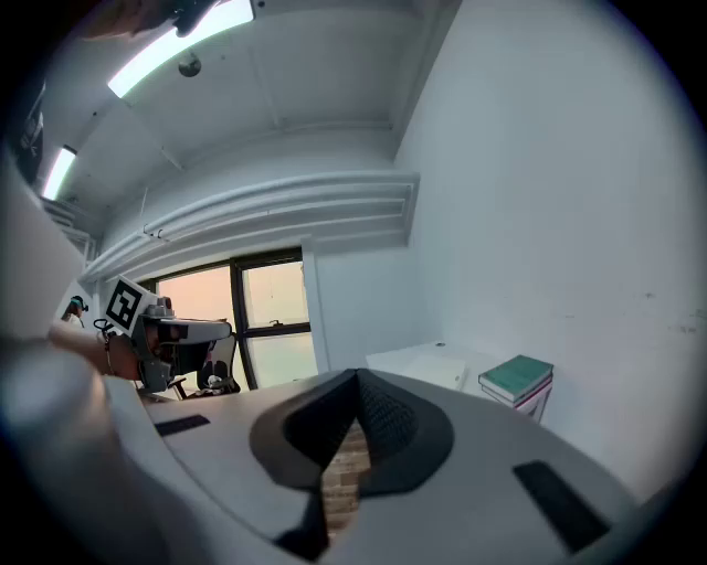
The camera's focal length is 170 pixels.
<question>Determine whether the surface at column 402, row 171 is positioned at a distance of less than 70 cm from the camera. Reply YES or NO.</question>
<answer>NO</answer>
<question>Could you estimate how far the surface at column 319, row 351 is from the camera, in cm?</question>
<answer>155 cm</answer>
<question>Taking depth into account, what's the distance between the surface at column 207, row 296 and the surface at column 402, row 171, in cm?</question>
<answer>272 cm</answer>
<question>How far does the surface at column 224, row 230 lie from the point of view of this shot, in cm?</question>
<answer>155 cm</answer>
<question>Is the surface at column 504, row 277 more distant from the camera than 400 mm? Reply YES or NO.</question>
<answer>YES</answer>
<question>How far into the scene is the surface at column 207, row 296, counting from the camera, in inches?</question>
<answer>73 in</answer>
